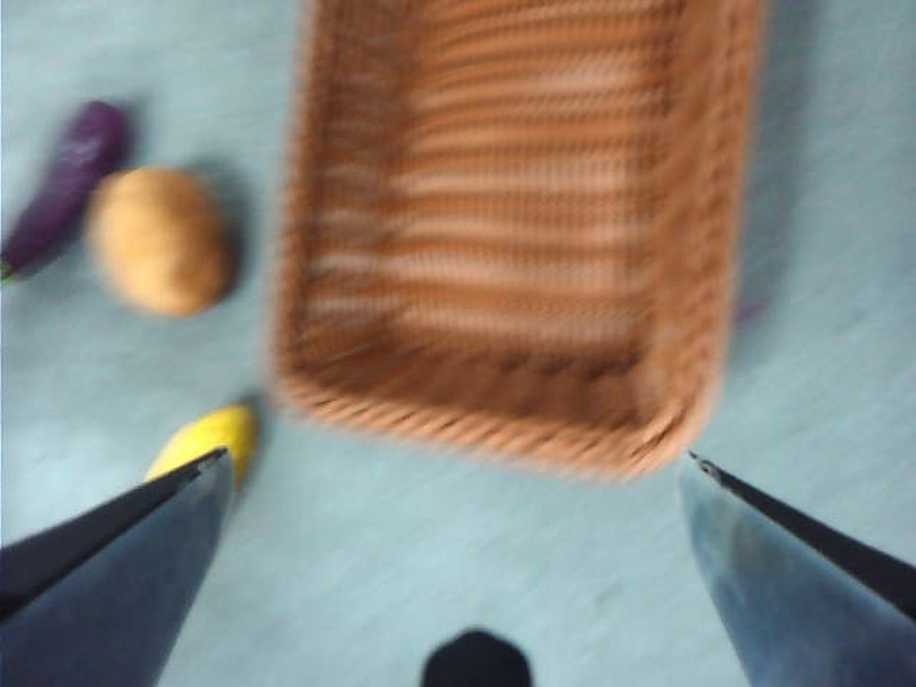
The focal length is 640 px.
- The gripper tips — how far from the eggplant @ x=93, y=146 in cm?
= 38.4
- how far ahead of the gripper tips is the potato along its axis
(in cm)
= 22.8
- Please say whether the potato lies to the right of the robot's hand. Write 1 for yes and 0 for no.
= 0
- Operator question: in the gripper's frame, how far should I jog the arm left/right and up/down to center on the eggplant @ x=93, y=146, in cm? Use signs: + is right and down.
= -23.2, -4.0
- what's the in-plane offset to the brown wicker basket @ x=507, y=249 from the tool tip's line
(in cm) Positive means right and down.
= +1.8, -0.3
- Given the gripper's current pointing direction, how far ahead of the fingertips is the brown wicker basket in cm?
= 18.3
